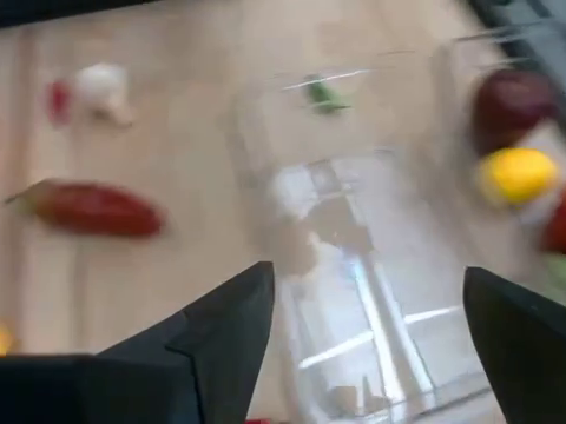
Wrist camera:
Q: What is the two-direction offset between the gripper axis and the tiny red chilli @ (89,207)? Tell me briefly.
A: The gripper should go 225 mm left and 53 mm down.
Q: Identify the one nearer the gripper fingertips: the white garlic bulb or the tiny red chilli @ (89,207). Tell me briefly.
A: The tiny red chilli — that one's closer.
